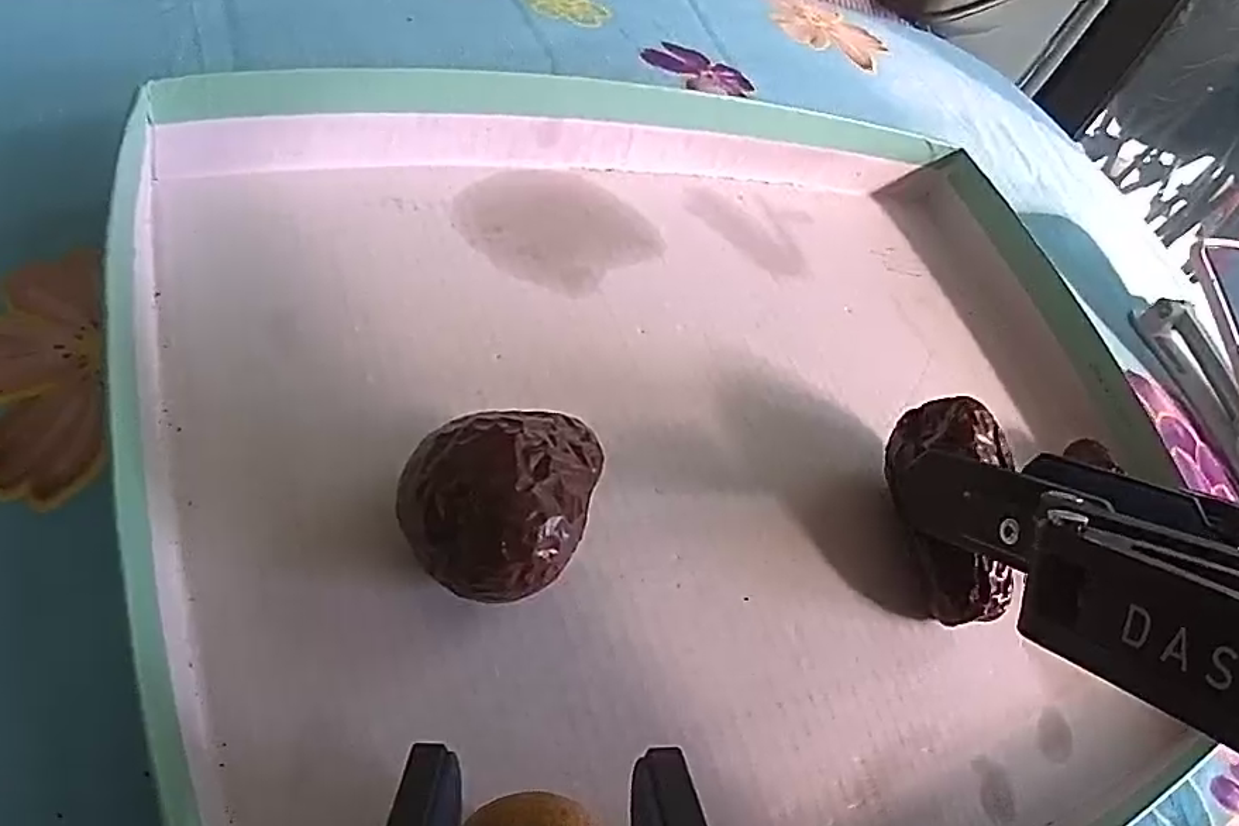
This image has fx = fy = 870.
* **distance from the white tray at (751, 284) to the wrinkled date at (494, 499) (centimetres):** 13.6
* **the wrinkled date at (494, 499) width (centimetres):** 3.3
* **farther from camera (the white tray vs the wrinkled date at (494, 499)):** white tray
